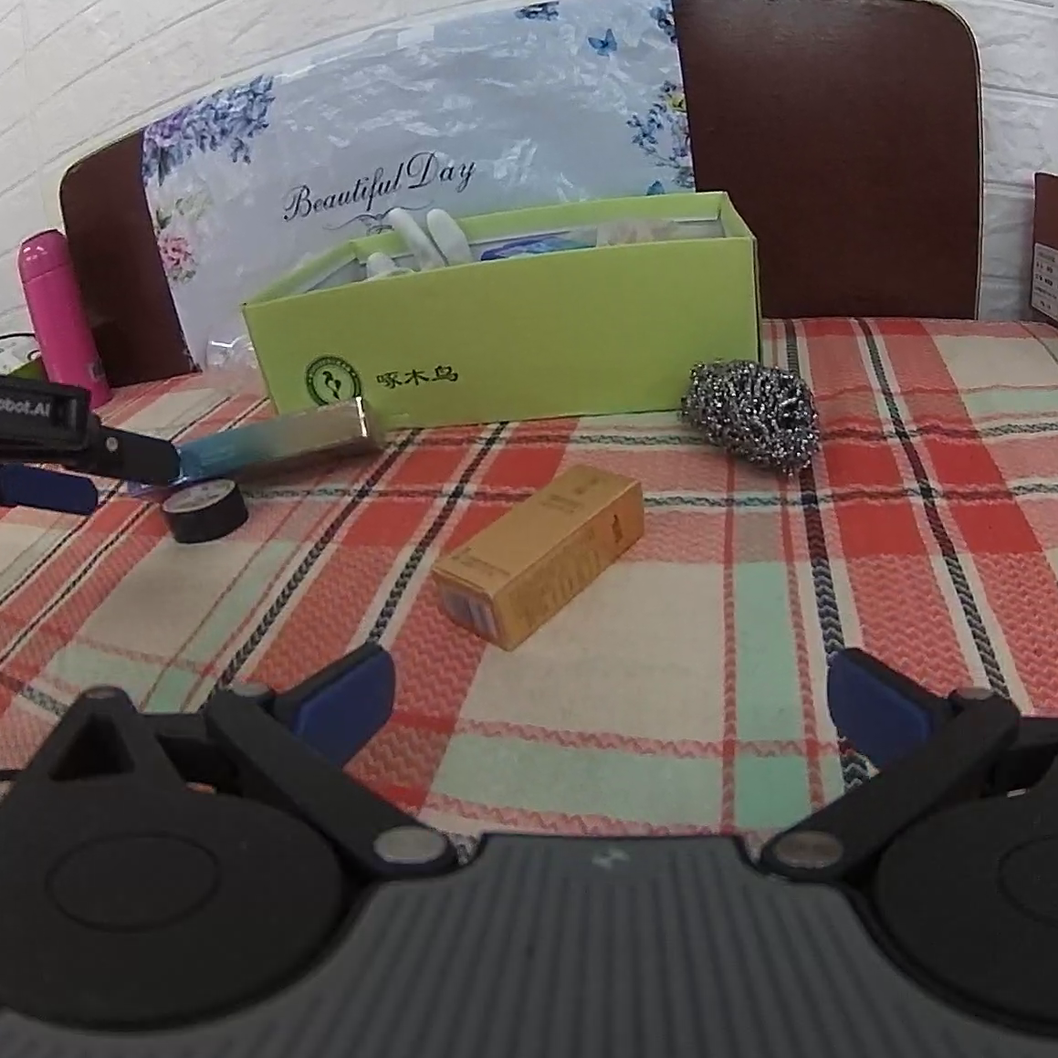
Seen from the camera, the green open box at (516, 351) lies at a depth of 334 mm.
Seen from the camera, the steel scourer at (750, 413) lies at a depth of 281 mm.
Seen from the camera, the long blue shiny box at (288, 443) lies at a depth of 306 mm.
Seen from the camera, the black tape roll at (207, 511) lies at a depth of 285 mm.
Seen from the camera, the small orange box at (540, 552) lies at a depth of 218 mm.
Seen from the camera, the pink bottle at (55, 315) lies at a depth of 488 mm.
